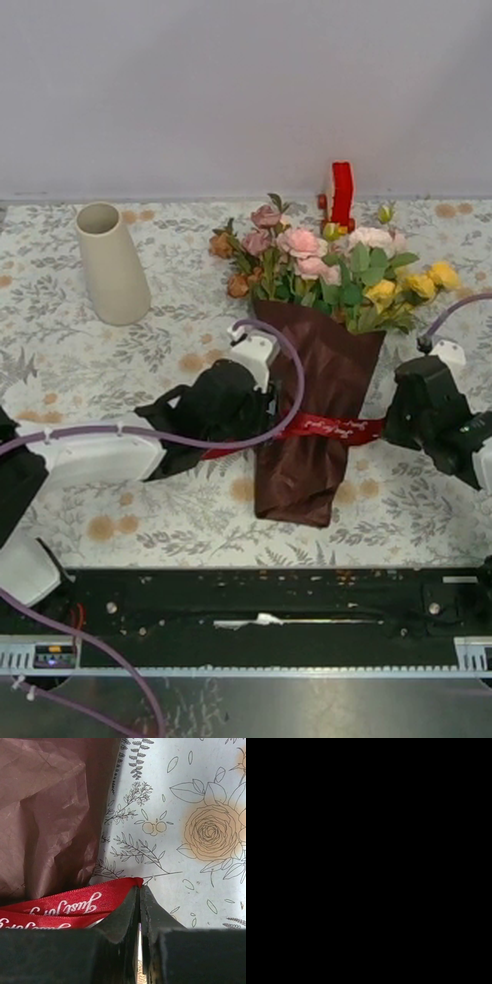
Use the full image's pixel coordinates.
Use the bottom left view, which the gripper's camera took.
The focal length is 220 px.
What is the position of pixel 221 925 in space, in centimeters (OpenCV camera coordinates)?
(7.8, 5.1, 16.9)

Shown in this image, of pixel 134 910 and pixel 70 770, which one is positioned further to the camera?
pixel 70 770

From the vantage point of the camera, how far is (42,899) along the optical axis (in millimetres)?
158

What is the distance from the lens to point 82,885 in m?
0.18

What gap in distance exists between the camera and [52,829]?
0.15 m

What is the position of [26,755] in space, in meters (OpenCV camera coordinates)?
(-0.057, -0.062, 0.135)

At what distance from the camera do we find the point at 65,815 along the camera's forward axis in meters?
0.15

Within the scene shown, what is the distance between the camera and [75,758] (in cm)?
13.8

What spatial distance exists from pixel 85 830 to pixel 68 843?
0.01 metres

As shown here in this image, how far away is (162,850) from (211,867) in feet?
0.13

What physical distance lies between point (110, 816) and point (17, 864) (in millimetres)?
79

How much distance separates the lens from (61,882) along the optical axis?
16.7cm

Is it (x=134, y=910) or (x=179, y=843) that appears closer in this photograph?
(x=134, y=910)

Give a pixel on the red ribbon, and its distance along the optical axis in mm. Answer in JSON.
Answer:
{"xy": [50, 908], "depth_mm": 159}

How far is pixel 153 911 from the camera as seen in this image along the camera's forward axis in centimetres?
9.6

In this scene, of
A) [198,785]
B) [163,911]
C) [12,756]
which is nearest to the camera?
[163,911]

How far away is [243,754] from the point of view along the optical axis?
0.14 meters

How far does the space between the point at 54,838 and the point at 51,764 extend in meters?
0.05
